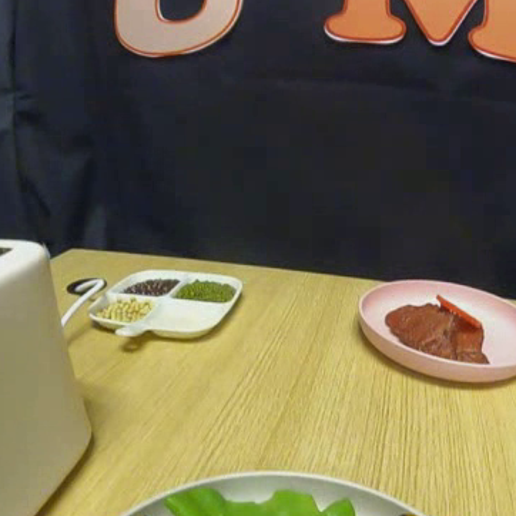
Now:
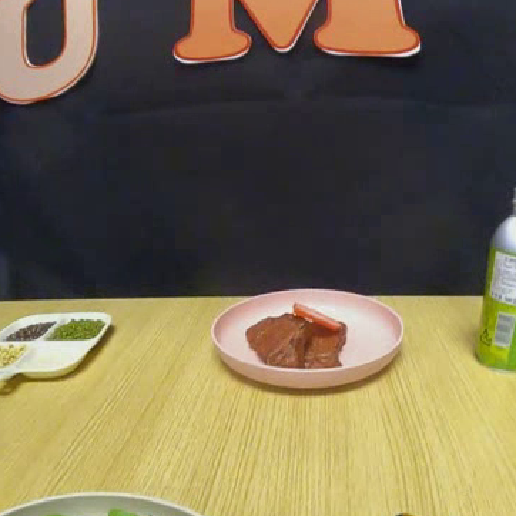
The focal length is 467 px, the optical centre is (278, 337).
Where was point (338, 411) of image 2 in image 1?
[487, 407]
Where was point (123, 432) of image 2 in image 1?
[275, 406]
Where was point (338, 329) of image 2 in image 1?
[478, 327]
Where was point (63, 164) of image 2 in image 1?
[189, 123]
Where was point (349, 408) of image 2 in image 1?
[497, 405]
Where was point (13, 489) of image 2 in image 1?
[157, 460]
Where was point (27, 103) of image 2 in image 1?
[157, 56]
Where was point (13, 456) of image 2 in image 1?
[151, 423]
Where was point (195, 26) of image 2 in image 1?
[349, 5]
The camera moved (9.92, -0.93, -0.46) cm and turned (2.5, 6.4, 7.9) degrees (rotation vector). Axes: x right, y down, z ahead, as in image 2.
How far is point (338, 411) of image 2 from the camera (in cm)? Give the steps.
Same point in image 1: (487, 407)
Lens distortion: too large to triangulate
Depth by eye ≈ 40.7 cm
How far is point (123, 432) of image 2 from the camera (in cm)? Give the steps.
Same point in image 1: (275, 406)
Lens distortion: too large to triangulate
Depth by eye ≈ 38.0 cm
